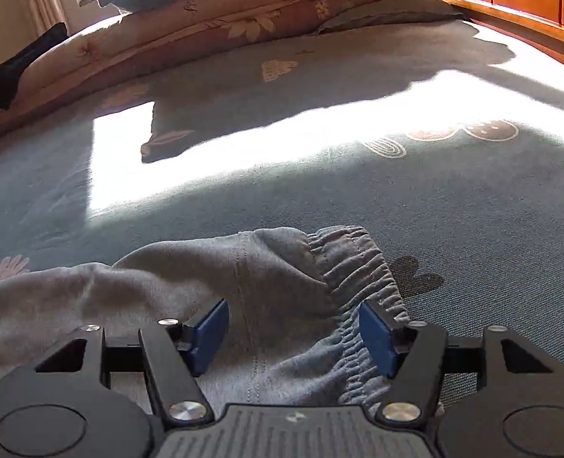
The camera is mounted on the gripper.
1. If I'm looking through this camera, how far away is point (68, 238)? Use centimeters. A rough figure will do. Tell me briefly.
Point (68, 238) appears at a camera distance of 36 centimeters.
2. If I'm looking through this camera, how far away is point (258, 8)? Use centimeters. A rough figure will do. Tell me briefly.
Point (258, 8) appears at a camera distance of 87 centimeters.
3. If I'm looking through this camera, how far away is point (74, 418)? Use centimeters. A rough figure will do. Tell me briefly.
Point (74, 418) appears at a camera distance of 5 centimeters.
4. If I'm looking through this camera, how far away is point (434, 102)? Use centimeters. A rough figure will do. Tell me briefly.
Point (434, 102) appears at a camera distance of 40 centimeters.
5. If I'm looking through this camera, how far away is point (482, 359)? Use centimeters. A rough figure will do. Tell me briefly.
Point (482, 359) appears at a camera distance of 7 centimeters.
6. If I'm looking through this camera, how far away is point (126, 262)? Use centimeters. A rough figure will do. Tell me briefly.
Point (126, 262) appears at a camera distance of 26 centimeters.
